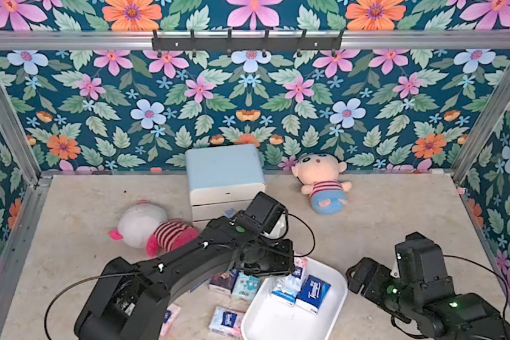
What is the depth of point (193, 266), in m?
0.614
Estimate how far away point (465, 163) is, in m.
1.209
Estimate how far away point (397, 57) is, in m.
1.003
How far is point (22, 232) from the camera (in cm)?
114.8
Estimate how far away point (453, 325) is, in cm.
57.5
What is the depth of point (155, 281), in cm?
55.9
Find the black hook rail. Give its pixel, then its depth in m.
(192, 44), 0.939 m
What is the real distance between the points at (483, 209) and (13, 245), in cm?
121.9
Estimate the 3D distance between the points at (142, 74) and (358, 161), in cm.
62.9
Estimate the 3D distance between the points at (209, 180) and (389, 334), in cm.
50.8
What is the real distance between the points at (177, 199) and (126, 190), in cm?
14.4
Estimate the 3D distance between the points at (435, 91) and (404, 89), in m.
0.077
